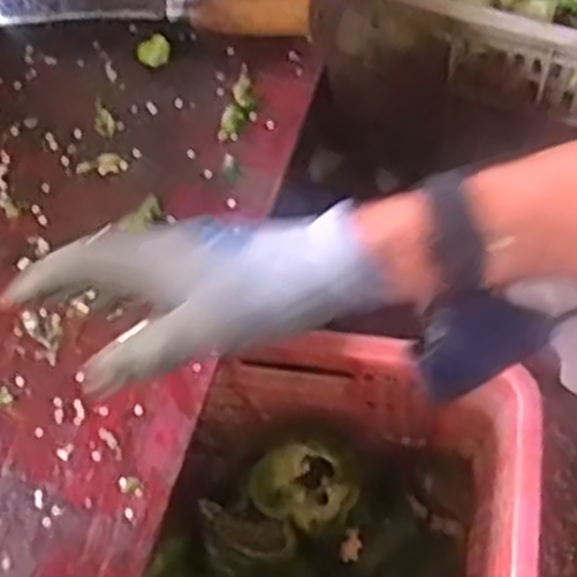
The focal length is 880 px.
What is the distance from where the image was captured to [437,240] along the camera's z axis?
406 millimetres

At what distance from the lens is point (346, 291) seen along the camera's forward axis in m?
0.41

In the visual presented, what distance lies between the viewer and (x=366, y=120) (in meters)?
0.90

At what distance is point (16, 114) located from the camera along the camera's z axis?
0.64 meters

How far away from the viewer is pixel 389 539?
739mm

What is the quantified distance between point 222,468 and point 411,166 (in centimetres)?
37.4

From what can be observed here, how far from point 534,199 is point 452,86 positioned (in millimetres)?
451

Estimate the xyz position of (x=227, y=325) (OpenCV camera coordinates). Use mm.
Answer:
(-27, 17, 409)

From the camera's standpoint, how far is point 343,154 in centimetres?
94.6

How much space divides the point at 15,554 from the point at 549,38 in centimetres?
54.4

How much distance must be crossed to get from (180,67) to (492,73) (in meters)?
0.31

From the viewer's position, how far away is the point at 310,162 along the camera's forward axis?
0.96 meters

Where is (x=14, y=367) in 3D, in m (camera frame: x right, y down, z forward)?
(-0.166, 0.049, 0.558)

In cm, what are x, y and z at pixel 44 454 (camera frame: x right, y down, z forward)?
(-14.2, 9.8, 53.6)

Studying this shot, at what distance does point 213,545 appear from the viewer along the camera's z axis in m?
0.75

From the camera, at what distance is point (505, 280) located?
416 mm
